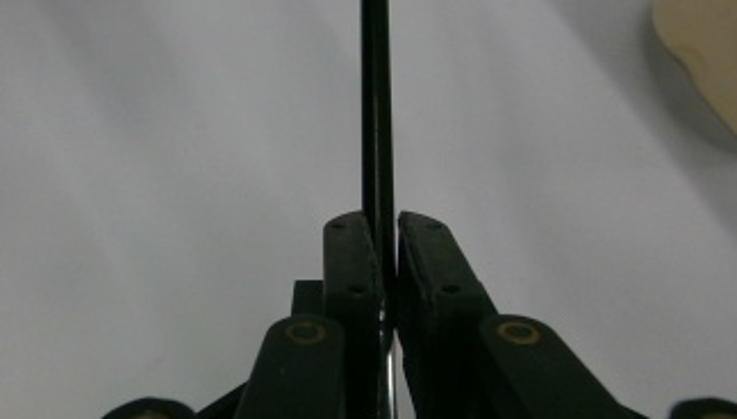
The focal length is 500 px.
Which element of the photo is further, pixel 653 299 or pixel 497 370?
pixel 653 299

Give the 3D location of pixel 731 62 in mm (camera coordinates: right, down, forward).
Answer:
(118, -48, 169)

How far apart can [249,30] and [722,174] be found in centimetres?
18.9

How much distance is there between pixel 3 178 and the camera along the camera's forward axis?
192mm

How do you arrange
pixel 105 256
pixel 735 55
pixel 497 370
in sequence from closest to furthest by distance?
pixel 497 370 → pixel 735 55 → pixel 105 256

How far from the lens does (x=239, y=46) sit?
0.654 ft

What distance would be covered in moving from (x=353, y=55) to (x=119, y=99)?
0.097 meters

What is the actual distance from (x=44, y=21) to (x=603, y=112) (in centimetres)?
23.1

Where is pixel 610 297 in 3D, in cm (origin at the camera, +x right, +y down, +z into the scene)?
(8.8, 3.2, 18.4)

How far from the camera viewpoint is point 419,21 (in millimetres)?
200

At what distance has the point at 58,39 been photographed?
0.201 metres

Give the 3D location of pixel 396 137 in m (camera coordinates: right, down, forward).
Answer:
(0.011, -0.028, 0.193)

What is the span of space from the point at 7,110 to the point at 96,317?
95mm

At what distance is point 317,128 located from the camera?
19.4 cm

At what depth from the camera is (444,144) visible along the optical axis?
0.193 m

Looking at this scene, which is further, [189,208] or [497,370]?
[189,208]

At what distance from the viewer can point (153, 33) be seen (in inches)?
7.91

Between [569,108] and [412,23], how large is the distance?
0.069 m

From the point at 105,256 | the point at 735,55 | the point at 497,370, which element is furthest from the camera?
the point at 105,256

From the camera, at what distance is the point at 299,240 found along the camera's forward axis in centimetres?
18.7

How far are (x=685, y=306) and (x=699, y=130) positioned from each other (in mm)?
66

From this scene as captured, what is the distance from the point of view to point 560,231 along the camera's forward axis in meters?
0.187

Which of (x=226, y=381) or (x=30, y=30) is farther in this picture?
(x=30, y=30)
